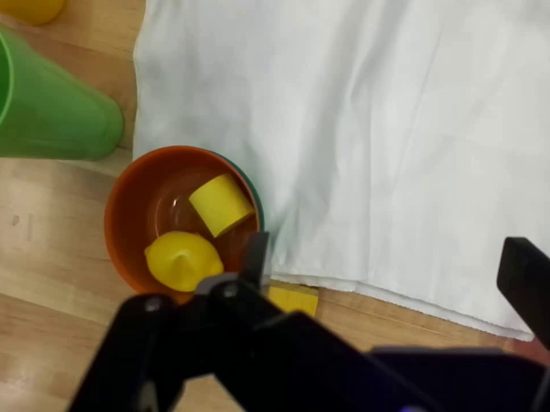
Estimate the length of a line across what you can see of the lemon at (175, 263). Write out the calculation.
Actual span ≈ 4.7 cm
Edge pixels: (154, 277), (209, 243)
Apparent span = √((209 - 154)² + (277 - 243)²) = 65 px
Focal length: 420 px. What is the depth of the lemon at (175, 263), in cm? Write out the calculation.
Distance = focal length × actual span / apparent span = 420 × 4.7 / 65 = 30.4 cm
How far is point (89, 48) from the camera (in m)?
0.376
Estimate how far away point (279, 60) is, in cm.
36.5
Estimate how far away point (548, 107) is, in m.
0.362
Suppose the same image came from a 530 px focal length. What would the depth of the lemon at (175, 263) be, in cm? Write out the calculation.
Distance = focal length × actual span / apparent span = 530 × 4.7 / 65 = 38.3 cm
